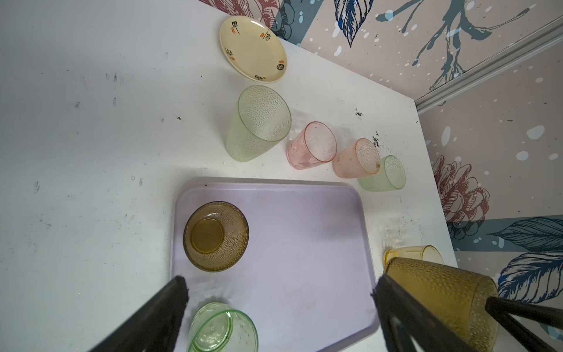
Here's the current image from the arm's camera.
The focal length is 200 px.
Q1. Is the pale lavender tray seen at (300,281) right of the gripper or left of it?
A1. right

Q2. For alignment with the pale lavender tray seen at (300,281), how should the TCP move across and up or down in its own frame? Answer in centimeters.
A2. The gripper should go 3.5 cm to the right and 22.7 cm down.

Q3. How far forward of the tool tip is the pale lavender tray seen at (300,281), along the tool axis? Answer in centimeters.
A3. 16.4 cm or so.

